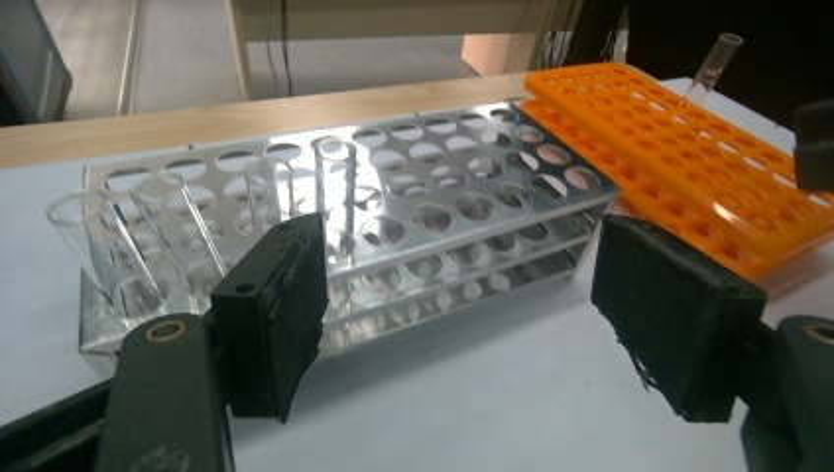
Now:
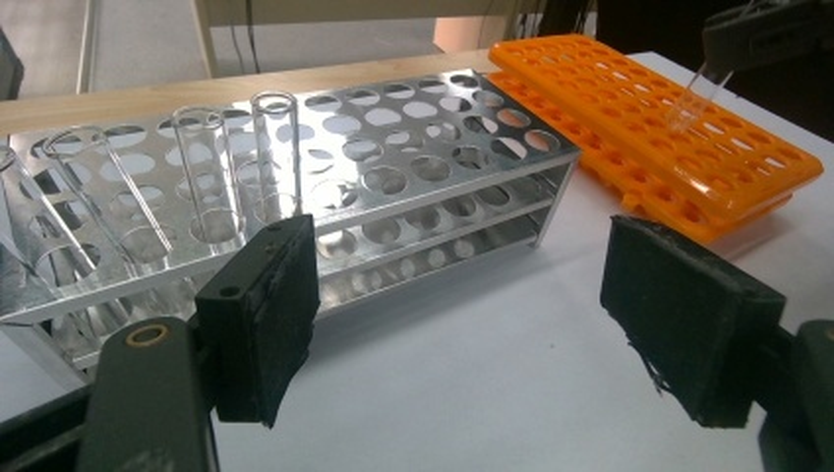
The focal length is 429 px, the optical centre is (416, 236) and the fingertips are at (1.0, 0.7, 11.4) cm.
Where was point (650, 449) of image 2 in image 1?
out of view
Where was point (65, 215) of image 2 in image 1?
[138, 246]
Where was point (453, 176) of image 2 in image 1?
[496, 214]
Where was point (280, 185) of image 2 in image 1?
[331, 222]
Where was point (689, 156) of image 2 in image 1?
[729, 192]
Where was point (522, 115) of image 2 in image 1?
[561, 151]
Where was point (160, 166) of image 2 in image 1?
[219, 199]
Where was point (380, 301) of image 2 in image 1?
[416, 333]
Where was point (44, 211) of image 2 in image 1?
[120, 242]
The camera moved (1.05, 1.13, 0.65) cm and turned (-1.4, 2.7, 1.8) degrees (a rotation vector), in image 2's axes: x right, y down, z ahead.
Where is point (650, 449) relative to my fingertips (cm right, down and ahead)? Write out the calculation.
Match in image 1: out of view, so can't triangulate
Depth ≈ 19.0 cm
Right of the camera ≈ 10.5 cm
Down from the camera ≈ 9.6 cm
From the fingertips = (right, down, depth) - fingertips = (10.5, 9.6, 19.0) - (1.0, 0.7, 11.4) = (9.5, 8.9, 7.6) cm
Would the fingertips close on that exact spot? no
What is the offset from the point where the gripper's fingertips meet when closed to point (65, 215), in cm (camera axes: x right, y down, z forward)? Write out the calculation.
Match in image 1: (138, 246)
Lens distortion: small
Without the rotation = (138, 246) rotated by (1.4, -2.7, -1.8) degrees = (109, 245)
Disparity in x = 109 - 65 = 44 px
Pixels from centre = 109 - 416 = -307 px
Depth = (focal length × move right - pixels from centre × move ahead) / disparity = (429 × 1.05 - (-307) × 0.65) / 44 = (450.45 - (-199.55)) / 44 = 650 / 44 = 14.8 cm
Right of the camera ≈ -12.3 cm
Down from the camera ≈ -0.7 cm
From the fingertips = (right, down, depth) - fingertips = (-12.3, -0.7, 14.8) - (1.0, 0.7, 11.4) = (-13.3, -1.4, 3.4) cm
Would the fingertips close on that exact spot? no
